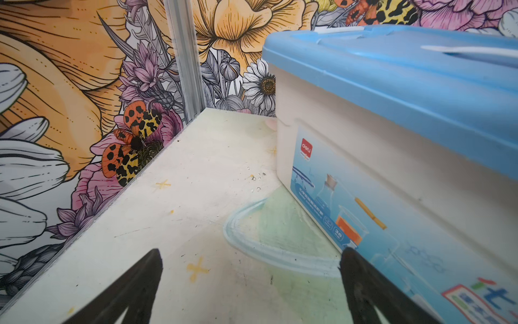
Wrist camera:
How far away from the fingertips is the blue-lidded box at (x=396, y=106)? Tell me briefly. 9.9 centimeters, roughly.
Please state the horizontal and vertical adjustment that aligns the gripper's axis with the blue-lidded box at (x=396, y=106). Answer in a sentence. It's 6.7 centimeters to the right and 6.9 centimeters up in the gripper's frame.
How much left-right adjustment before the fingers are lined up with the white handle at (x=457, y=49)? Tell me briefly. Around 15.8 centimeters to the right.
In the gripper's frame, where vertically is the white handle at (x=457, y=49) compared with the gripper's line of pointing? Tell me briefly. That's 9.4 centimeters up, gripper frame.
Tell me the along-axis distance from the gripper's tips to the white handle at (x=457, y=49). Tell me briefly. Looks like 9.8 centimeters.
